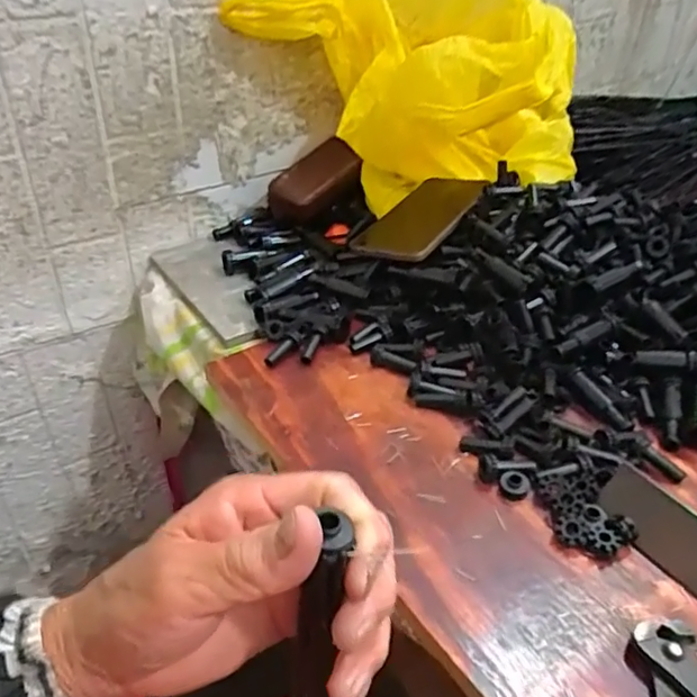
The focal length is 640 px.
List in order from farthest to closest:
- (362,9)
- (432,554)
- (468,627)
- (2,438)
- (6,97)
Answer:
(2,438) > (362,9) > (6,97) > (432,554) > (468,627)

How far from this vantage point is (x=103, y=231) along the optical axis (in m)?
0.679

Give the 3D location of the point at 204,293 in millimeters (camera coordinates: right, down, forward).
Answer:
(-148, -55, 657)

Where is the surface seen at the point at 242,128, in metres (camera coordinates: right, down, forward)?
(-0.116, -0.238, 0.710)

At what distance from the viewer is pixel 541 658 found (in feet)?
1.121

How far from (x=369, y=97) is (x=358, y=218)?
0.129 m

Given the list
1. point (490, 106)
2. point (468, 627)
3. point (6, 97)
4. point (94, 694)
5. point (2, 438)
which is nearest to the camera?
point (94, 694)

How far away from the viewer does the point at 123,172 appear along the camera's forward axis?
658 millimetres

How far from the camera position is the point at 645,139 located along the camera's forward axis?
0.853m

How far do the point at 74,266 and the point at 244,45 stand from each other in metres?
0.286

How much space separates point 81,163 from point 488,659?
56.6cm

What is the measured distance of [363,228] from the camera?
2.288 feet

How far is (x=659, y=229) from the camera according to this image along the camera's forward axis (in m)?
0.600

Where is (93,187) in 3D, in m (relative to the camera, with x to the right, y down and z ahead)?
(-0.257, -0.162, 0.649)

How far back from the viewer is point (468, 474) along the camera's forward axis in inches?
17.63

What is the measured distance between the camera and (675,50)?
3.460 feet

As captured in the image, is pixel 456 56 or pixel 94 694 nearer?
pixel 94 694

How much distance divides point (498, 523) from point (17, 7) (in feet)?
1.861

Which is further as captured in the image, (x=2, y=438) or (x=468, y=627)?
(x=2, y=438)

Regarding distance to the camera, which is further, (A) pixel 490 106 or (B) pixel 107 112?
(B) pixel 107 112

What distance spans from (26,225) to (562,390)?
0.523 m

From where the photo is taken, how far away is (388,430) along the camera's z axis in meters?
0.482

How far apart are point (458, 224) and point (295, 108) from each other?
0.255 metres
